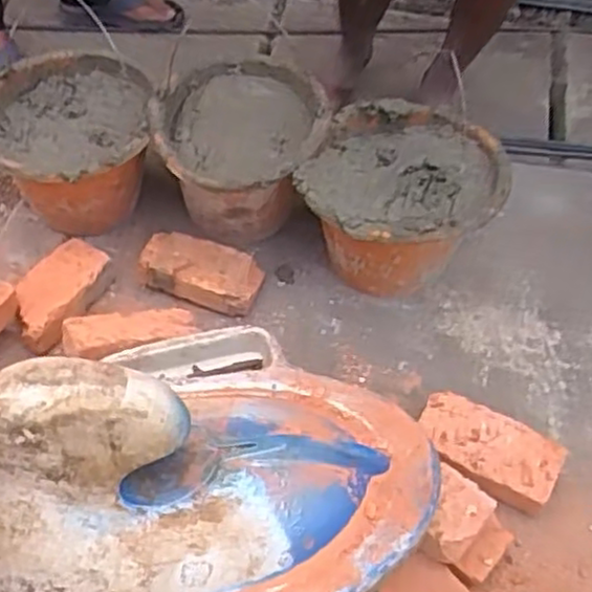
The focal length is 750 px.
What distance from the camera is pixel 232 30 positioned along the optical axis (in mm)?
1787

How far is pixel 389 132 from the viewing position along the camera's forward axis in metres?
1.055

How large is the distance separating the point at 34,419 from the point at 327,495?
0.277 m

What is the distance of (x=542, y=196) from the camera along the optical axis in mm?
1220

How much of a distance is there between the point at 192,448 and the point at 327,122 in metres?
0.507

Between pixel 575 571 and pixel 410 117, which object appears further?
pixel 410 117

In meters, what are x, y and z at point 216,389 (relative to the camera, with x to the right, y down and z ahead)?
(-0.088, 0.102, 0.817)

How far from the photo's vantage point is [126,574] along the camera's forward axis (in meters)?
0.620

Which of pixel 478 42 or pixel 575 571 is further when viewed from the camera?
pixel 478 42

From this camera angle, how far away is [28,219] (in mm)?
1126

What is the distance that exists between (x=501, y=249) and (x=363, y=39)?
54.9cm

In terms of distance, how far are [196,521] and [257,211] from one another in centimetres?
50.3

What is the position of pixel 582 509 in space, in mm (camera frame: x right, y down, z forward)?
(328, 247, 881)

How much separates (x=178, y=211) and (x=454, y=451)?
0.557 metres

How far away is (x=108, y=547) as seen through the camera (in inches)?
24.25

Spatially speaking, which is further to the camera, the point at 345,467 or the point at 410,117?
the point at 410,117

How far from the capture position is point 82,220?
1050mm

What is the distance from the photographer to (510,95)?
5.438 feet

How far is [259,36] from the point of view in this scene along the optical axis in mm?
1777

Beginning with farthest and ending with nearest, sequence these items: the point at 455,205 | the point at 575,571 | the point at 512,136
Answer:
the point at 512,136 > the point at 455,205 > the point at 575,571

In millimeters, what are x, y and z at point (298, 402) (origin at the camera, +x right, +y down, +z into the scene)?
(2, 114, 798)

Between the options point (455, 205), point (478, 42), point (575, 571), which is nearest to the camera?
point (575, 571)

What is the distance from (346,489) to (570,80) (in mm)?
1378
